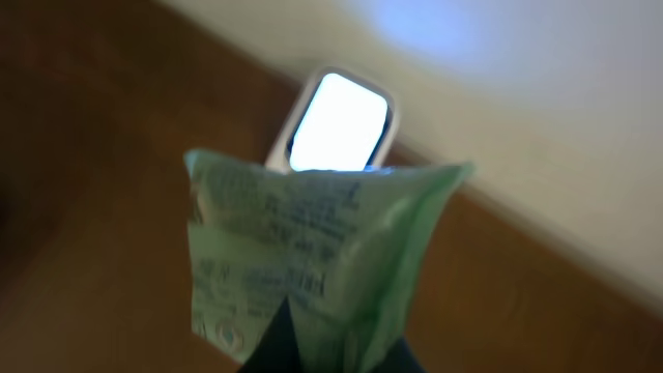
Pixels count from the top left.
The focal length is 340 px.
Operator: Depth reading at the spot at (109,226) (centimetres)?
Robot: 29.9
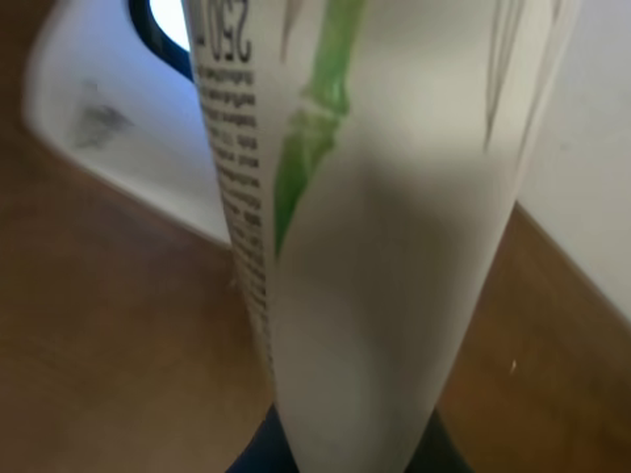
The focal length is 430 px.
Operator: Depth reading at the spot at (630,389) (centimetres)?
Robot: 34.9
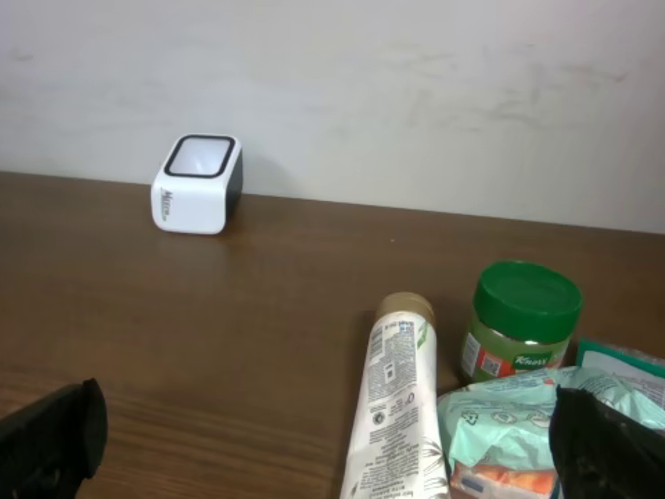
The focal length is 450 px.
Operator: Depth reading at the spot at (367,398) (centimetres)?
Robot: 29.0
